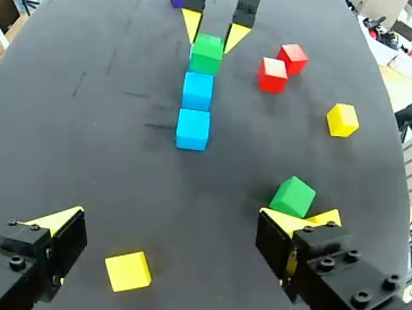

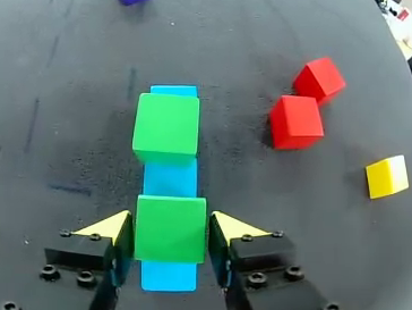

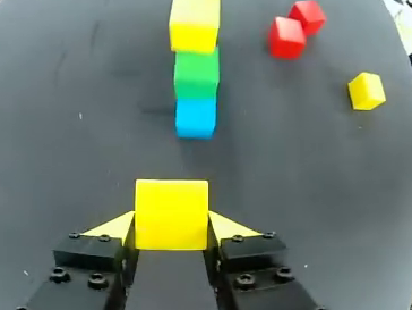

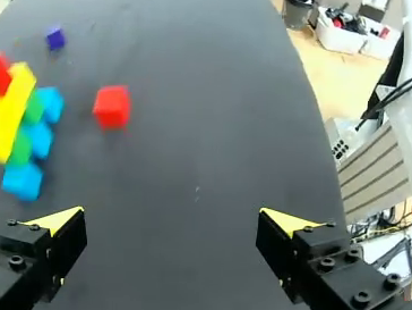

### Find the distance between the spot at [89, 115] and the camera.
25.6 cm

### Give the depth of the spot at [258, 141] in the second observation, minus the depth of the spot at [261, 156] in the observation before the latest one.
-3.1 cm

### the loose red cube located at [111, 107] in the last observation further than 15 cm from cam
Yes

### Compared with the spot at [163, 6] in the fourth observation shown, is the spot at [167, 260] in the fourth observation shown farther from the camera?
No

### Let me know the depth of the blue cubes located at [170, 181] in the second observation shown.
13.4 cm

